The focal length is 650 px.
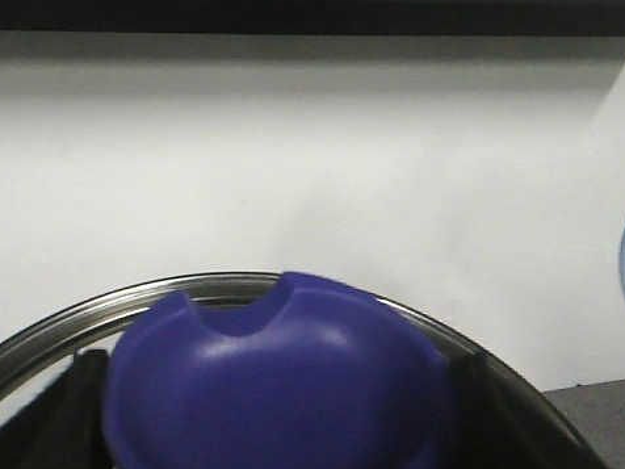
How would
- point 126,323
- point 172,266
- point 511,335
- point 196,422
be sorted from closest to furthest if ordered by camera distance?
point 196,422, point 126,323, point 172,266, point 511,335

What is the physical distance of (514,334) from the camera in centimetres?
51.8

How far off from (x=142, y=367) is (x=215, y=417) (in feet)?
0.044

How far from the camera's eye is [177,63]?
35.5 cm

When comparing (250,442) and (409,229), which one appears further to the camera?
(409,229)

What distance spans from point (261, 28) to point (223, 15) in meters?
0.020

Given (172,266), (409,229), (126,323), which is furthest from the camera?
(409,229)

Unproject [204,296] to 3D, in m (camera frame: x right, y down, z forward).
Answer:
(-0.039, 0.022, 0.230)

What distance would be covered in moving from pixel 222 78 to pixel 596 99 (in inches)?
10.30

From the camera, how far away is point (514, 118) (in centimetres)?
44.1

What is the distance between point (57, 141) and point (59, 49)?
0.050 metres

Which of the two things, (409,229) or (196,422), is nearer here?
(196,422)

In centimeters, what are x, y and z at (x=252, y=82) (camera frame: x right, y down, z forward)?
(-3.5, -8.9, 37.4)

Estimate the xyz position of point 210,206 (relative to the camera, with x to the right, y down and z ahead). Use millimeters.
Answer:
(-63, -17, 399)

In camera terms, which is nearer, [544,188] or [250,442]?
[250,442]

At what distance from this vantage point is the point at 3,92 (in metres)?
0.333

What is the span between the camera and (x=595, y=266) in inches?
20.21

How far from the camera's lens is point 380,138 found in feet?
1.366

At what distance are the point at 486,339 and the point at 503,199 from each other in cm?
11.7

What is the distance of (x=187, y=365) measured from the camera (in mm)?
101

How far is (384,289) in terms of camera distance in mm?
467

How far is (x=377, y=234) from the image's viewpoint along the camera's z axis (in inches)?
17.56

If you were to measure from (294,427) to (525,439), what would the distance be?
3.4 cm
